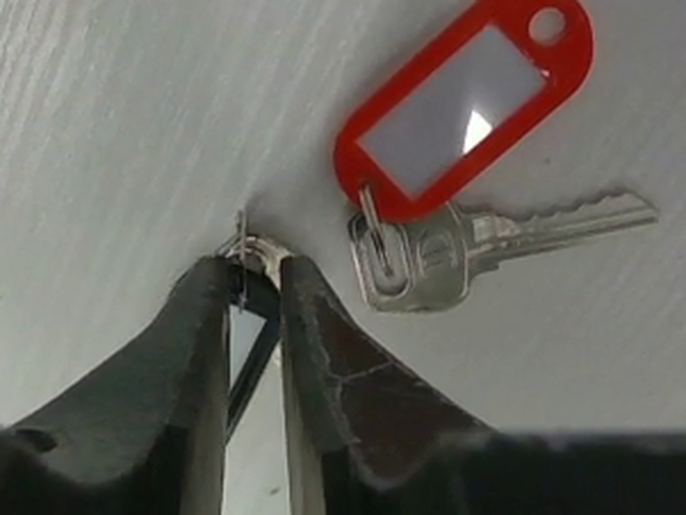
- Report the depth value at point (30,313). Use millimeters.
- 168 mm
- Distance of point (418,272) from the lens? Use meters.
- 0.163 m
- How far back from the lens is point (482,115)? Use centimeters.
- 14.8 cm
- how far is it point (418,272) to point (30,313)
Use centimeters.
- 7.4 cm
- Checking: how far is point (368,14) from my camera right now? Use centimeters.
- 14.3 cm
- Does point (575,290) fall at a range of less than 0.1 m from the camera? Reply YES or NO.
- NO
